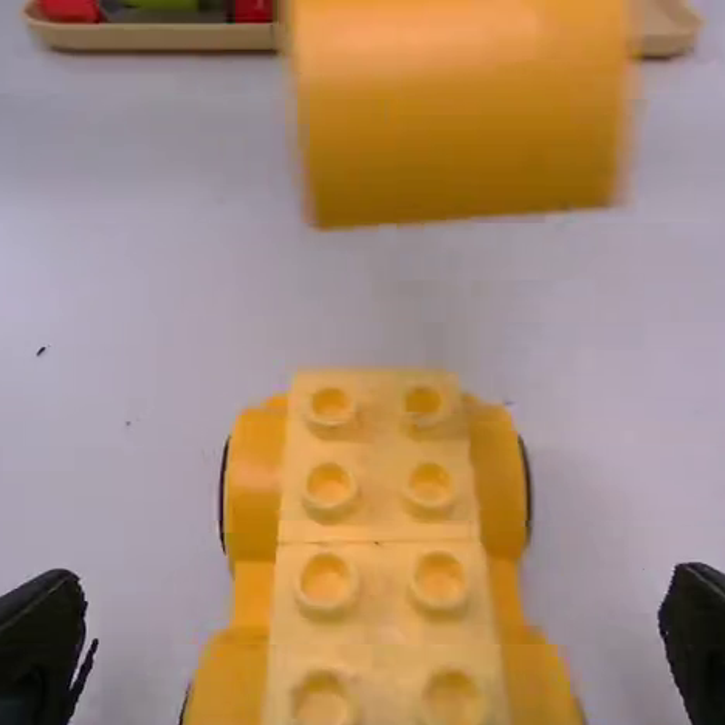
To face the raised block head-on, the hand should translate 0.008 m to the right and 0.071 m up.
